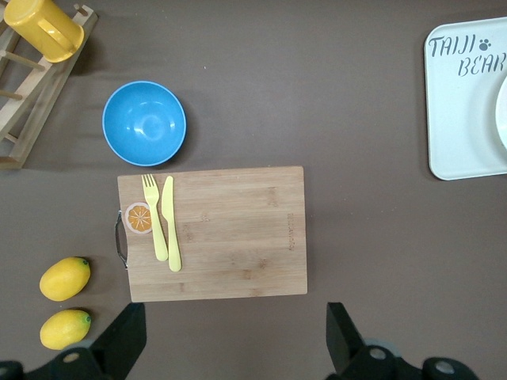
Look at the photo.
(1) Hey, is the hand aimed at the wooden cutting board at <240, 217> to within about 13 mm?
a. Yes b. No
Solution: b.
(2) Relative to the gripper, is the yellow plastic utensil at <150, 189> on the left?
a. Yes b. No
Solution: a.
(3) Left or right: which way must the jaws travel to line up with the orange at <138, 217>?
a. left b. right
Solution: a.
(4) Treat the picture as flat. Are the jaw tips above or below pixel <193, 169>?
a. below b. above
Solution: a.
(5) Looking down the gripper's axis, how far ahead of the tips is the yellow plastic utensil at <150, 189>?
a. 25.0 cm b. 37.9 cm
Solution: b.
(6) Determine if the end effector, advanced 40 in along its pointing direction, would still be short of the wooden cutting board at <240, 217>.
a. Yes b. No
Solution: b.
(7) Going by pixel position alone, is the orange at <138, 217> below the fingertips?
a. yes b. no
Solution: b.
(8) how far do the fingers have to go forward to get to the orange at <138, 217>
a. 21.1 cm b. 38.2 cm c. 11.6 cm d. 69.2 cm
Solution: b.
